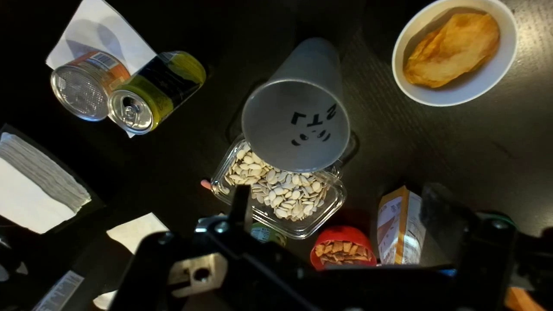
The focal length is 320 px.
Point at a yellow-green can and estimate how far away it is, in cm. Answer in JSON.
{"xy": [144, 99], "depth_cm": 33.9}
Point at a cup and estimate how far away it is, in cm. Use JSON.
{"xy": [294, 115], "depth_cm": 37.3}
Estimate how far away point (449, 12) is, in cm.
33.0
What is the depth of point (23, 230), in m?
0.86
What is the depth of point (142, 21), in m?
0.44
